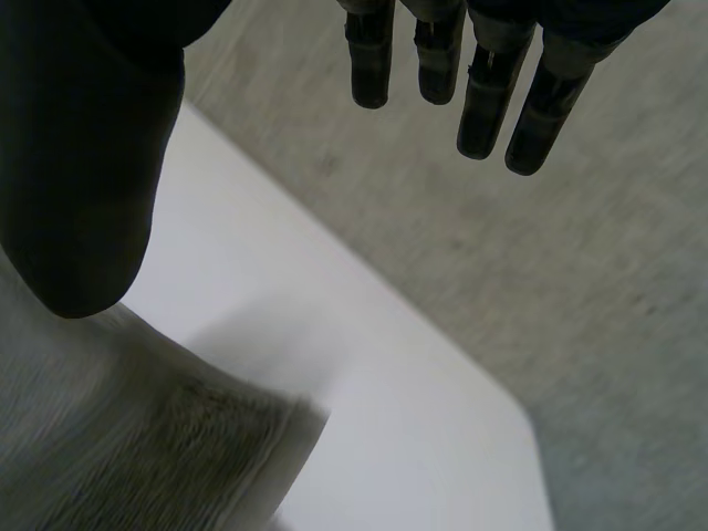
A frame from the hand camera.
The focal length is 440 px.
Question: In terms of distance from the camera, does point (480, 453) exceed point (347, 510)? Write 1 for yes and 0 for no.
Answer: 1

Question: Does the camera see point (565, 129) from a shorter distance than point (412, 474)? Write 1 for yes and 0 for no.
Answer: 0

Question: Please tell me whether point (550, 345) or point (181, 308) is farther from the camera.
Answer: point (550, 345)

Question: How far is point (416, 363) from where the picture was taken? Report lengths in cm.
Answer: 48.8

